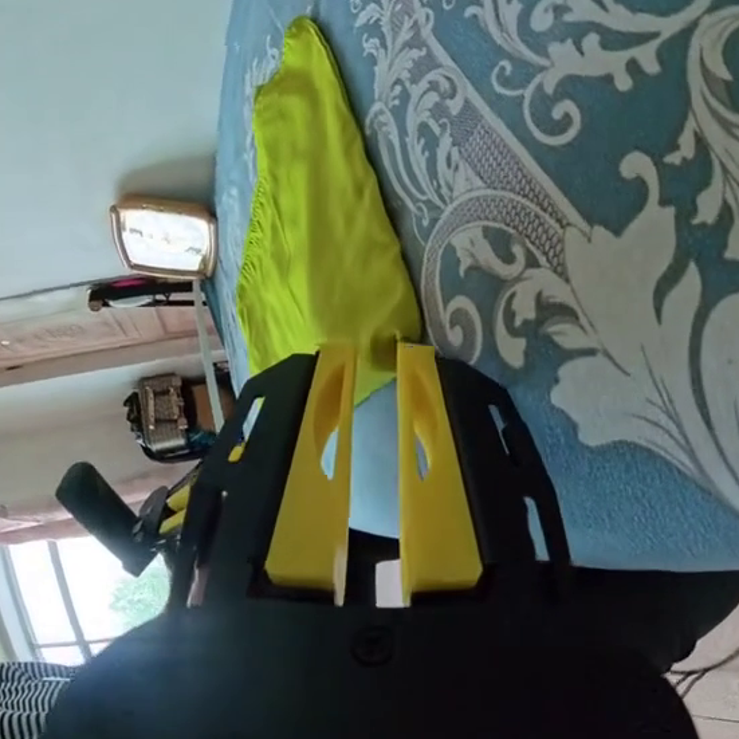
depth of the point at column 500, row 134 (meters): 0.127
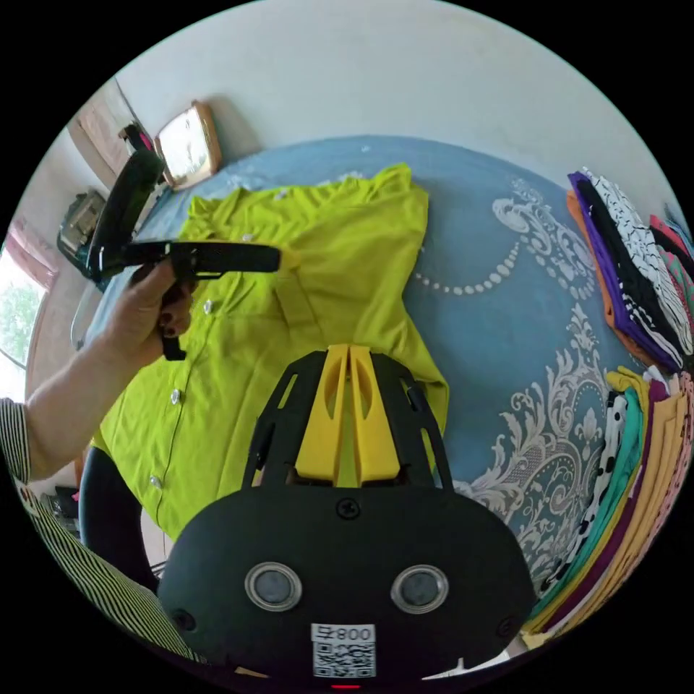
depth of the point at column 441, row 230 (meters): 0.252
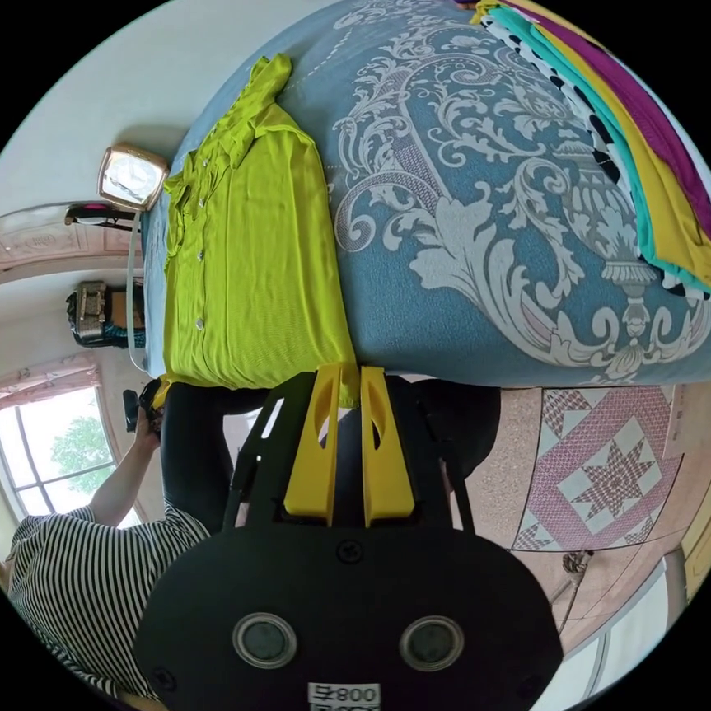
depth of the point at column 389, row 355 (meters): 0.181
